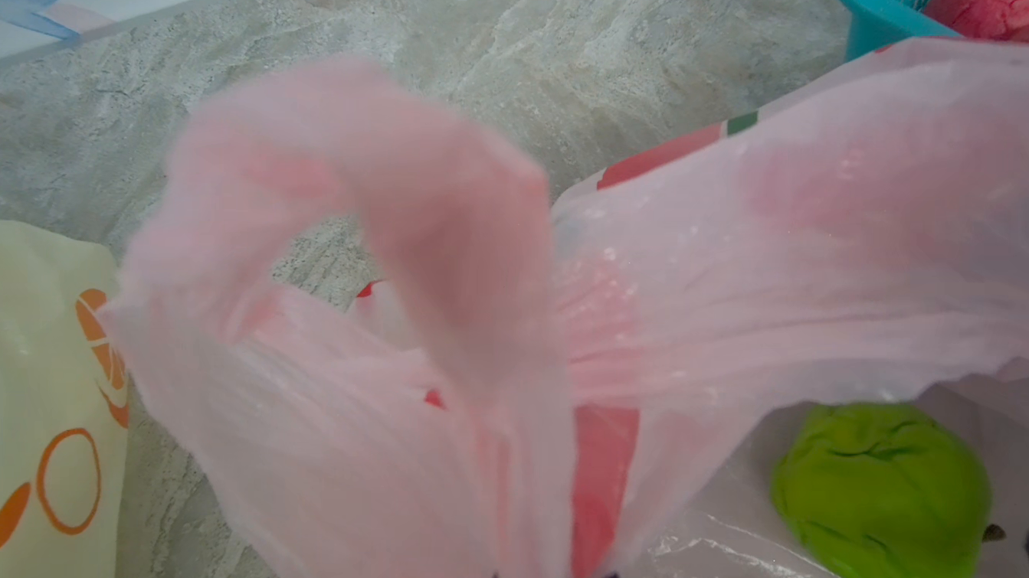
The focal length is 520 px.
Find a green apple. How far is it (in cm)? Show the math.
Position in the image: (881, 486)
Opposite edges: (835, 572), (943, 428)
Span in the image = sqrt((943 - 835)**2 + (572 - 428)**2) = 180 px
Physical span ~ 6.4 cm
Depth = focal length * physical span / span in the image = 520 * 6.4 / 180 = 18.5 cm
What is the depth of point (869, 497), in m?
0.184
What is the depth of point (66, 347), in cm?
19.8
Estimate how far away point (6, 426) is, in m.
0.169
